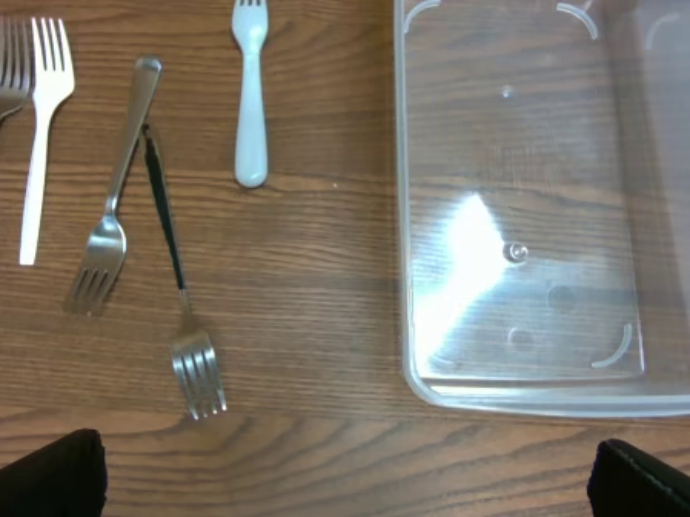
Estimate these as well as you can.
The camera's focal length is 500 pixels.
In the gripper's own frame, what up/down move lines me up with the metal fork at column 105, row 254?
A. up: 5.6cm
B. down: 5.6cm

B

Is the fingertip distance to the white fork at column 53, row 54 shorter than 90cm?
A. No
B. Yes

B

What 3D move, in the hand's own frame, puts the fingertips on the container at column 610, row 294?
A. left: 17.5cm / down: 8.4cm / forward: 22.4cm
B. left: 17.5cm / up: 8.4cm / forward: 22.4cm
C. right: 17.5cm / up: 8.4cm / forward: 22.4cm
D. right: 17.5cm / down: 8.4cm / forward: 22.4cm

D

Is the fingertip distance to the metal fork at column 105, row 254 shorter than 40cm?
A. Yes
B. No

A

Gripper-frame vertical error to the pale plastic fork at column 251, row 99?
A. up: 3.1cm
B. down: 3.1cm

A

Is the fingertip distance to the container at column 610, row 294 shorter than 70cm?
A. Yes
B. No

A

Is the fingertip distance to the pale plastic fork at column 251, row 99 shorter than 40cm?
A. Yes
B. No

A

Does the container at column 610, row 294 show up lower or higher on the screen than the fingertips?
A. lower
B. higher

B

